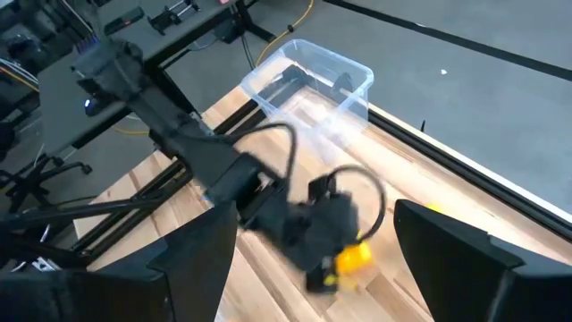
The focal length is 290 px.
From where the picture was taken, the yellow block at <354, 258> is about 492 millimetres away.
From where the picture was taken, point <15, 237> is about 558 millimetres away.
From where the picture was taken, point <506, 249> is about 67 millimetres away.
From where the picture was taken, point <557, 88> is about 1520 millimetres away.
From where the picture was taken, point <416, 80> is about 1822 millimetres away.
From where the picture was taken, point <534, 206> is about 473 millimetres away.
